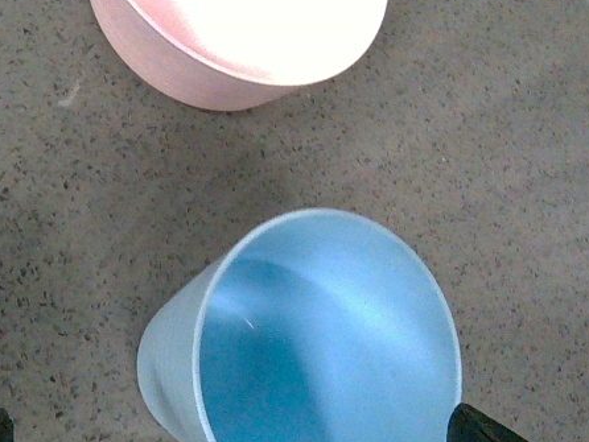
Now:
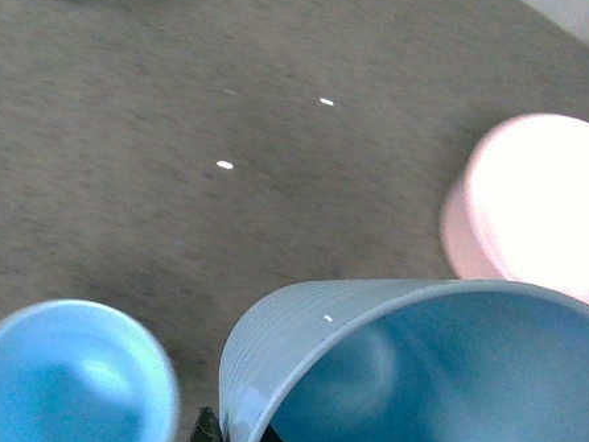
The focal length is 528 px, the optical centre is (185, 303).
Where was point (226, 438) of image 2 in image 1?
on the gripper
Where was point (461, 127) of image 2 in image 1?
out of view
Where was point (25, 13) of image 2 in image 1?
out of view
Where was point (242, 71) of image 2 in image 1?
out of view
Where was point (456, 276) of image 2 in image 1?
[118, 55]
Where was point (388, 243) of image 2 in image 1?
[2, 9]
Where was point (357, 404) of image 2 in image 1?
out of view
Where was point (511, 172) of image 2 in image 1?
out of view
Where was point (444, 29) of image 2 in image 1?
out of view
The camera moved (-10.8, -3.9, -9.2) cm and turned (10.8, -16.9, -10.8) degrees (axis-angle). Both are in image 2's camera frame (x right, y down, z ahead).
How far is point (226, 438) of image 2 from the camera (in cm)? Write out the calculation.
In image 1: it moves with the camera, so can't triangulate
Depth ≈ 8.9 cm
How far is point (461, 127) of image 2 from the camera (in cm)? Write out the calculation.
In image 1: out of view, so can't triangulate
Depth ≈ 33.9 cm
